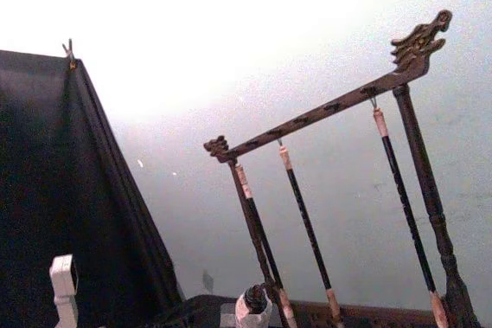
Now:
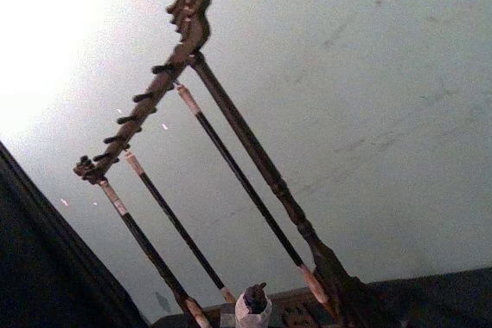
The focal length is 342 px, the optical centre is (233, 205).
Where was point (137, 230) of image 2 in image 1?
[253, 215]
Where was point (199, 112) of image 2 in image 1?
[386, 136]
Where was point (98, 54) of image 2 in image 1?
[240, 44]
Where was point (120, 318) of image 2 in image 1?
[160, 285]
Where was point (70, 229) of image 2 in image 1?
[136, 191]
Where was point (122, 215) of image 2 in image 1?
[246, 199]
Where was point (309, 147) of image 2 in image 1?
hidden
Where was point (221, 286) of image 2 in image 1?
[328, 286]
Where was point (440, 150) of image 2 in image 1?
out of view
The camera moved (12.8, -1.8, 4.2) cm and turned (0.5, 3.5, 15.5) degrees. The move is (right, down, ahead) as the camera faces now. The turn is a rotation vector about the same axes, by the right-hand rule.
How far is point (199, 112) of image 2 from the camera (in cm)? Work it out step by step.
Match in image 1: (386, 136)
Lens distortion: small
Corrected for the turn = (386, 136) rotated by (-0.5, -3.5, -15.5) degrees = (339, 106)
Disparity in x = 339 − 199 = 140 px
Pixels from centre = 339 − 233 = 106 px
Depth = (focal length × move right − pixels from centre × move ahead) ÷ disparity = (342 × 12.8 − 106 × 4.2) ÷ 140 = (4377.6 − 445.2) ÷ 140 = 3932.4 ÷ 140 = 28.1 cm
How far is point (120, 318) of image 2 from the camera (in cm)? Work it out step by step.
Match in image 1: (160, 285)
Lens distortion: small
Corrected for the turn = (160, 285) rotated by (-0.5, -3.5, -15.5) degrees = (163, 309)
Disparity in x = 163 − 120 = 43 px
Pixels from centre = 163 − 233 = -70 px
Depth = (focal length × move right − pixels from centre × move ahead) ÷ disparity = (342 × 12.8 − (-70) × 4.2) ÷ 43 = (4377.6 − (-294)) ÷ 43 = 4671.6 ÷ 43 = 108.6 cm
